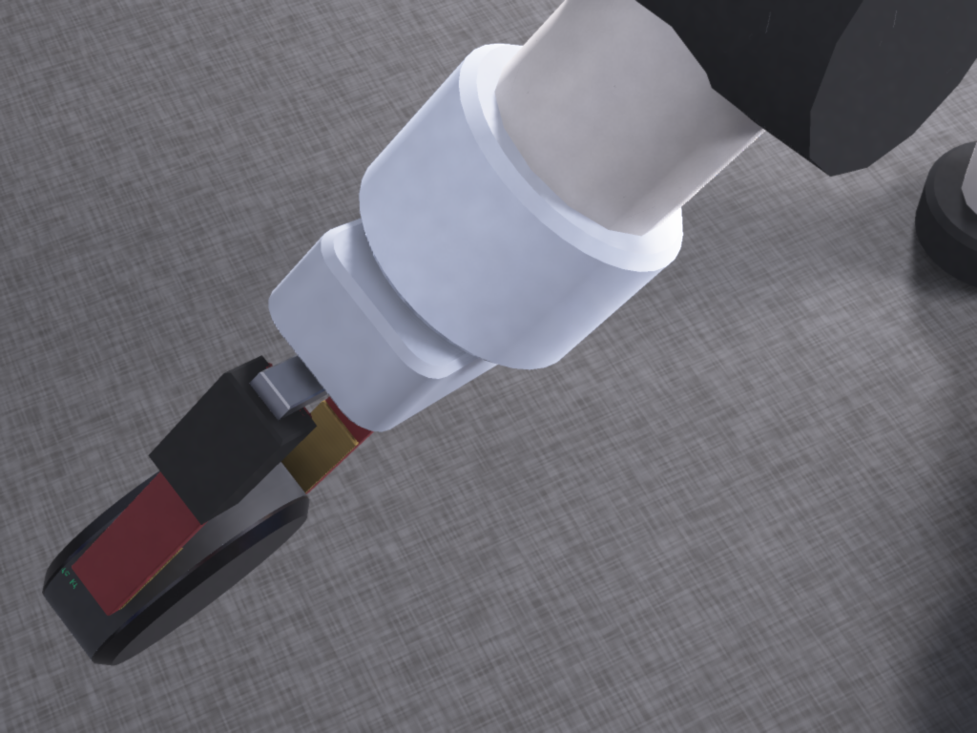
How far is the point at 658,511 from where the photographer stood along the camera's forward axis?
763 mm

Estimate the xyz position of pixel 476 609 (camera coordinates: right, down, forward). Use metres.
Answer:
(-0.006, 0.118, 0.732)

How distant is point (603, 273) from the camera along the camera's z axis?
0.354m

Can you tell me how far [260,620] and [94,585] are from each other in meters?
0.299

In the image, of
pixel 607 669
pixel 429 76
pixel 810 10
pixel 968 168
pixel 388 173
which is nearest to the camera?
pixel 810 10

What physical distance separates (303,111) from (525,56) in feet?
1.984

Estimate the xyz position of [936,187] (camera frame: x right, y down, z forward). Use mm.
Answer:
(252, -101, 846)

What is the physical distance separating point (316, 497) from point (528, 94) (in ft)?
1.489

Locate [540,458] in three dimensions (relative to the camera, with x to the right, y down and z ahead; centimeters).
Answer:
(2.7, 4.8, 78.3)

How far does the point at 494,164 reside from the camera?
34.4cm

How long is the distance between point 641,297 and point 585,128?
20.17 inches

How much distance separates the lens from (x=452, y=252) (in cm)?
35.6

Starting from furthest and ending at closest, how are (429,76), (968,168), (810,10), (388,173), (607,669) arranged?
1. (429,76)
2. (968,168)
3. (607,669)
4. (388,173)
5. (810,10)

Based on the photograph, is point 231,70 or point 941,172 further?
point 231,70

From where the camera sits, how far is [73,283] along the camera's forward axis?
0.857 meters

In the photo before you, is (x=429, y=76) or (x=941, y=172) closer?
(x=941, y=172)

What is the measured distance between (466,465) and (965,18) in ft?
1.604

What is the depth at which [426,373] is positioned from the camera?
1.193 feet

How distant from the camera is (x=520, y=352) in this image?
1.226 feet

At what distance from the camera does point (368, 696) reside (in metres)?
0.706

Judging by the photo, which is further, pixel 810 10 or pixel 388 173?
pixel 388 173

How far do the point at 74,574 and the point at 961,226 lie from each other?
557mm

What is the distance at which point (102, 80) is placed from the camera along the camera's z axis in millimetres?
957
